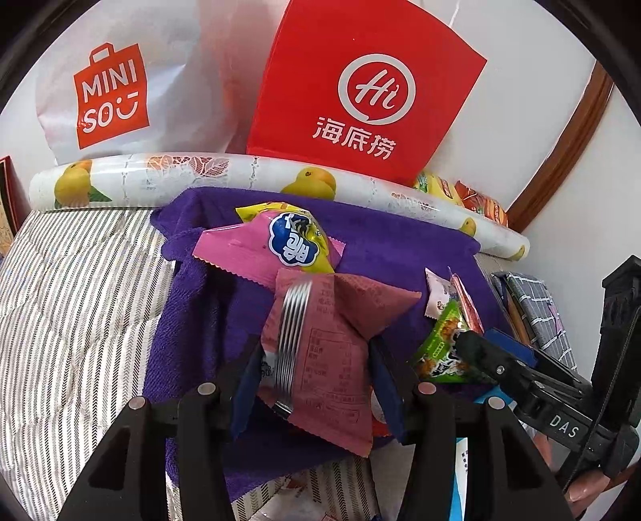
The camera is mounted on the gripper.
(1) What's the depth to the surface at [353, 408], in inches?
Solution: 3.8
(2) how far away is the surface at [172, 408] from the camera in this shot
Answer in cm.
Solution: 6.8
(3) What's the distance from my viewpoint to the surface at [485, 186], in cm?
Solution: 45.7
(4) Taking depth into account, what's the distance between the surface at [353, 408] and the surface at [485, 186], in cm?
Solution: 59.8
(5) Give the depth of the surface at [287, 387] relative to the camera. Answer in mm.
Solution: 96
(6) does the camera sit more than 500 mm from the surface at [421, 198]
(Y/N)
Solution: N
